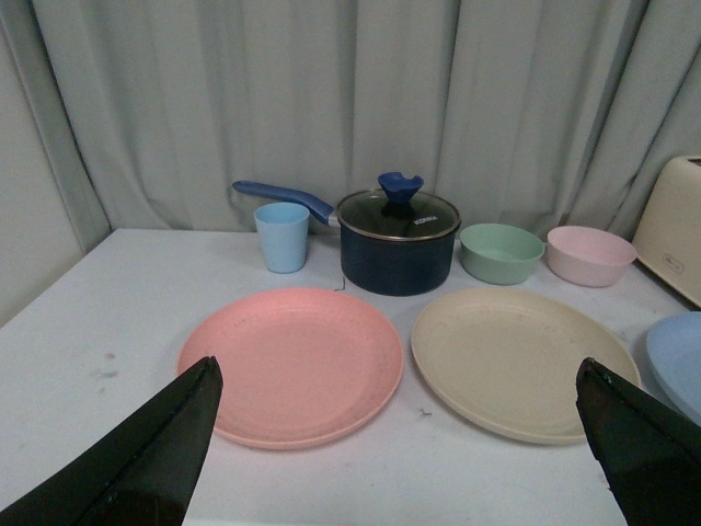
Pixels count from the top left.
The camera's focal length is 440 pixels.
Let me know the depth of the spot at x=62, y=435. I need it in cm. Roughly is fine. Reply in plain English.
From the lens, the spot at x=62, y=435 is about 39 centimetres away.
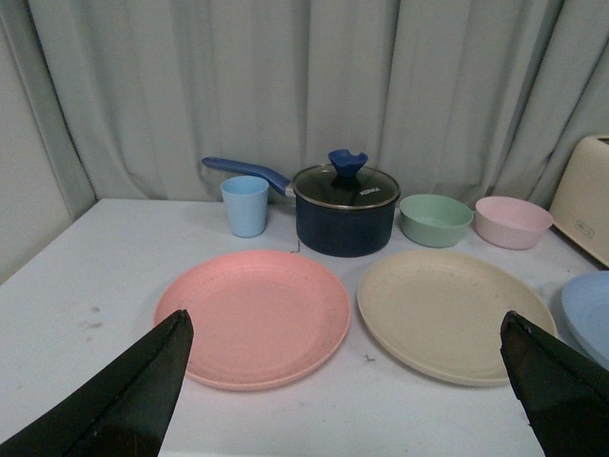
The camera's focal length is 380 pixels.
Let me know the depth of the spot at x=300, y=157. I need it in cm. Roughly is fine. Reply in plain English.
From the lens, the spot at x=300, y=157 is about 66 centimetres away.
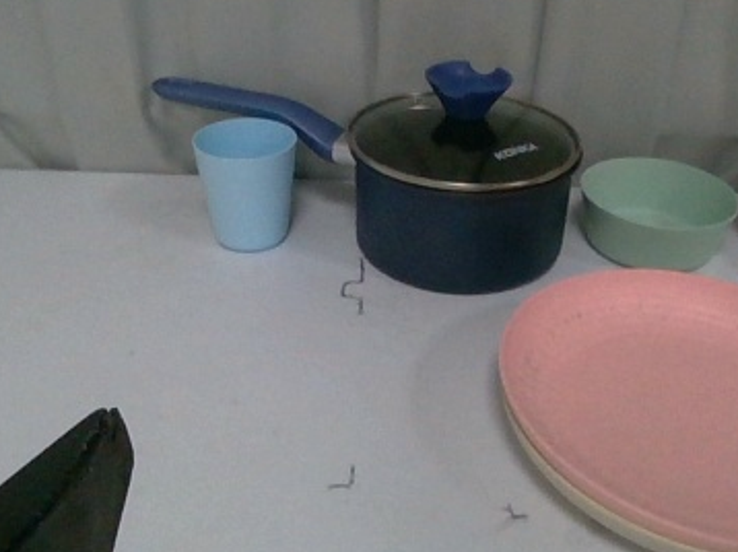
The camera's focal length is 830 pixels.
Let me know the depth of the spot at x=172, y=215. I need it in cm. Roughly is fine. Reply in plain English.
From the lens, the spot at x=172, y=215 is about 67 centimetres away.
